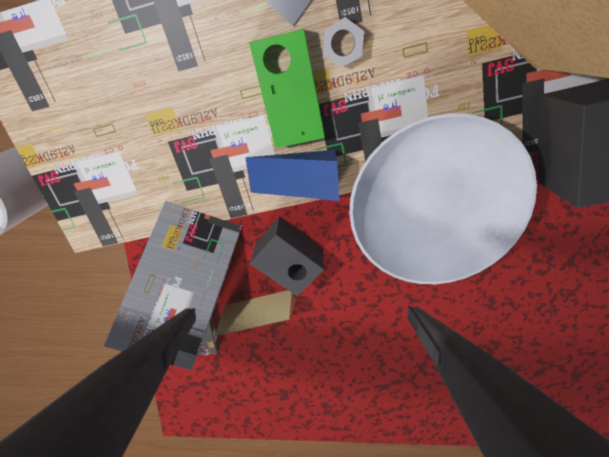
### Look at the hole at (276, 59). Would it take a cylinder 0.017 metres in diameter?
Yes

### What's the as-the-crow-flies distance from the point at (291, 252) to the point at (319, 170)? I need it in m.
0.100

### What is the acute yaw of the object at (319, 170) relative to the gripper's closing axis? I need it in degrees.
5

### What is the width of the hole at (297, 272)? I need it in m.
0.023

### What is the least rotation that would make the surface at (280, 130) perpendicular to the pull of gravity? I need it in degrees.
0

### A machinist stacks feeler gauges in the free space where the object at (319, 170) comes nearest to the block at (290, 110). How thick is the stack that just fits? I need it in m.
0.014

